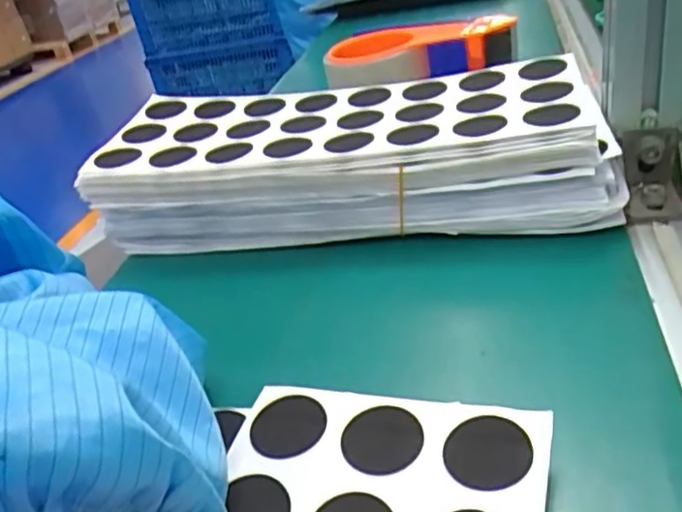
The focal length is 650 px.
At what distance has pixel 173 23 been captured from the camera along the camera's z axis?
107.18 inches

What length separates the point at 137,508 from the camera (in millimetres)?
172

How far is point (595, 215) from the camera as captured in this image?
1.123 feet

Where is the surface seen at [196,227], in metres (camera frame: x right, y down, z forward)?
(-0.089, -0.018, 0.399)

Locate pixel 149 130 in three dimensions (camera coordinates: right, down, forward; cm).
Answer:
(-12.8, -8.4, 43.4)

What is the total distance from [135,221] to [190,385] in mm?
198

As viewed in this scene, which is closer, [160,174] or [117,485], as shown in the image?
[117,485]

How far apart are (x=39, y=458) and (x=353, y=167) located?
244mm

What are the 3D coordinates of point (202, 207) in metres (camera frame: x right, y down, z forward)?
(-0.083, -0.029, 0.389)

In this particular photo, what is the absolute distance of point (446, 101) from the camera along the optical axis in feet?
1.325

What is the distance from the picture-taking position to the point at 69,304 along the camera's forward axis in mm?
230

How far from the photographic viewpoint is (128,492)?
16.5cm

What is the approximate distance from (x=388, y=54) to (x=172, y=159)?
219 mm

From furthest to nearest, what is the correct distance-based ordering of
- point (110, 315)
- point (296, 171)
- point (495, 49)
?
point (495, 49)
point (296, 171)
point (110, 315)

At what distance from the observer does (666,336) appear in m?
0.279

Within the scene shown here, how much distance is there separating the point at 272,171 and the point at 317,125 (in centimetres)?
5.8

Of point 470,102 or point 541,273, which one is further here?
point 470,102

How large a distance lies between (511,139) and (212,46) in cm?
250.6

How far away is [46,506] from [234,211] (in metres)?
0.247

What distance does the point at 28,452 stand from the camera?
151 millimetres

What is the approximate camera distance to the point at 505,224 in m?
0.356

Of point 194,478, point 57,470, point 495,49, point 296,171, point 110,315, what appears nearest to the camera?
point 57,470

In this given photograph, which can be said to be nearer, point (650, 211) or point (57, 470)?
point (57, 470)
